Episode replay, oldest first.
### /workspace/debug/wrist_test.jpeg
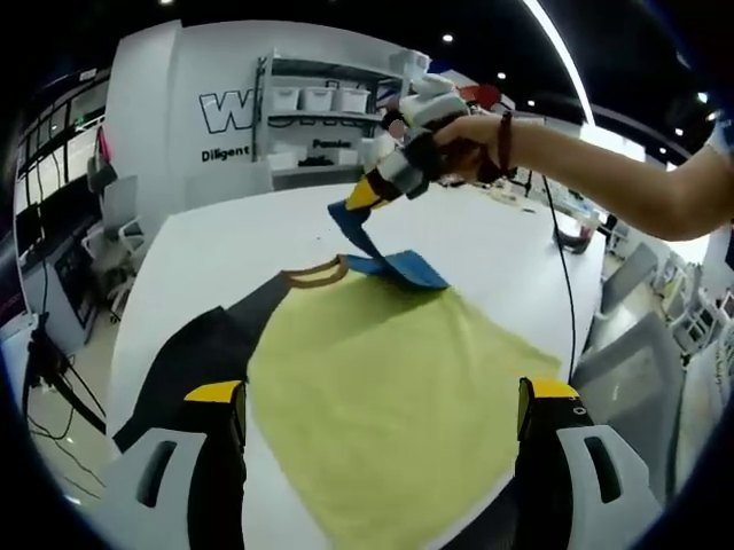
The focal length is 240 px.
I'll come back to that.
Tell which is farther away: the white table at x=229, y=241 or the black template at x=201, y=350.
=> the white table
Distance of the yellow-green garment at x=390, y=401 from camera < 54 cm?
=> yes
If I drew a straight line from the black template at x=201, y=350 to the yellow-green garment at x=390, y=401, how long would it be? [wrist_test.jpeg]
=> about 24.8 cm
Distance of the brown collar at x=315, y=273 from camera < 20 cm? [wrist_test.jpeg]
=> no
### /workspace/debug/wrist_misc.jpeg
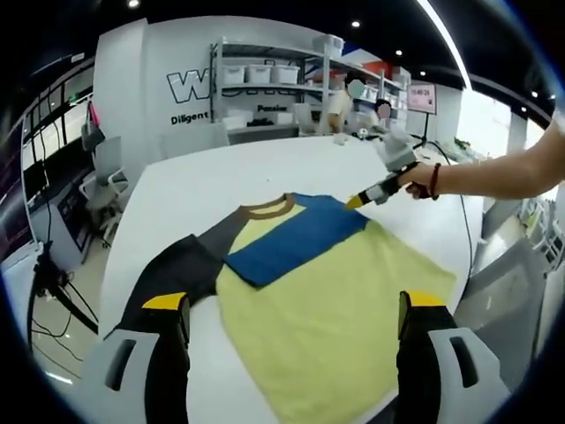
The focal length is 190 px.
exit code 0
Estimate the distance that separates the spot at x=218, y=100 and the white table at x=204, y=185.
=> about 165.7 cm
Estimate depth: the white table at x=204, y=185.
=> about 55.3 cm
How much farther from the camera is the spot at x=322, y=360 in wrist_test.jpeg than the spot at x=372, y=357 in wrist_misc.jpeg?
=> 11.8 cm
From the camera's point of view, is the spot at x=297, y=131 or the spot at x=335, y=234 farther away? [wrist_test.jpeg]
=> the spot at x=297, y=131
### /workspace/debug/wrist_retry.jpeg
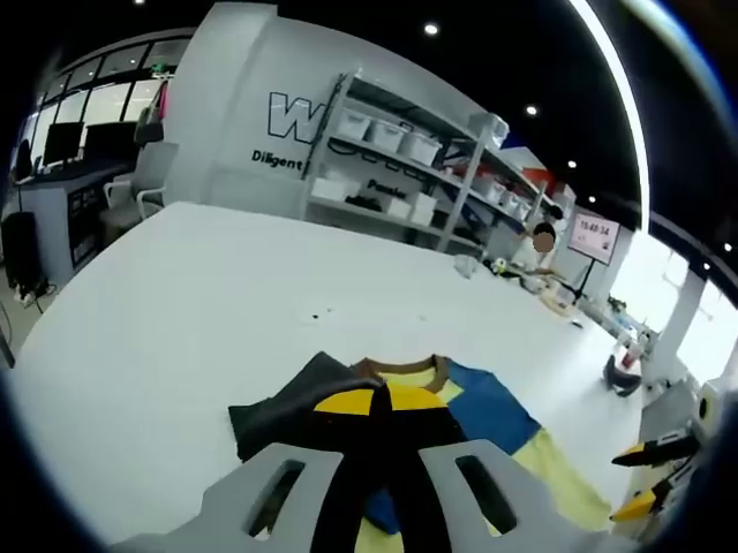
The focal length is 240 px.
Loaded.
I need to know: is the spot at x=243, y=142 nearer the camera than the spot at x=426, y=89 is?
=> yes
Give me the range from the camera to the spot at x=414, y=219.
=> about 240.5 cm
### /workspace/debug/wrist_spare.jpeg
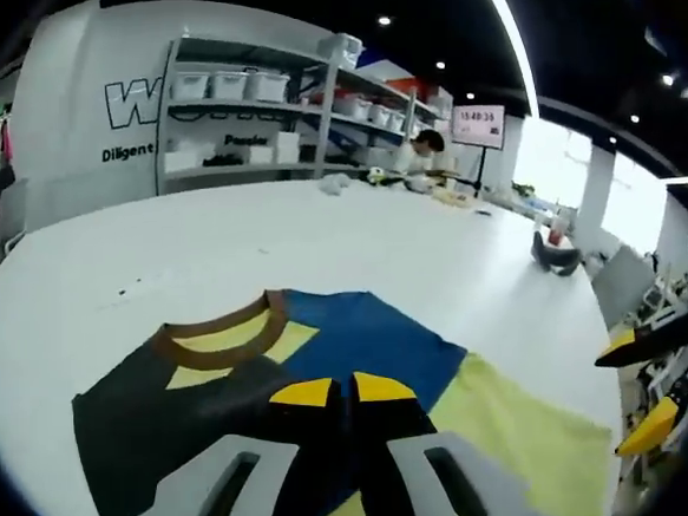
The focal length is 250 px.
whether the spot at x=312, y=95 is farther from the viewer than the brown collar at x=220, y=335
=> yes
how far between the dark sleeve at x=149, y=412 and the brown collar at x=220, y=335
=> about 10.4 cm
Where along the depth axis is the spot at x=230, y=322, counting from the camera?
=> about 22.3 cm
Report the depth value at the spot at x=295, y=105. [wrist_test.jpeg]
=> about 172.5 cm
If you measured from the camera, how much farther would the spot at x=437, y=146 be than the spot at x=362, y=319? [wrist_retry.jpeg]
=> about 154.8 cm
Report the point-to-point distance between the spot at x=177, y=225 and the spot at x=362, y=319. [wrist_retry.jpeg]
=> about 55.8 cm
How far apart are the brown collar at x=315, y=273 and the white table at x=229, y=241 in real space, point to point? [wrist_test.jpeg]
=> about 29.1 cm
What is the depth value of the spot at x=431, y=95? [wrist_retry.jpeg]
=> about 231.4 cm
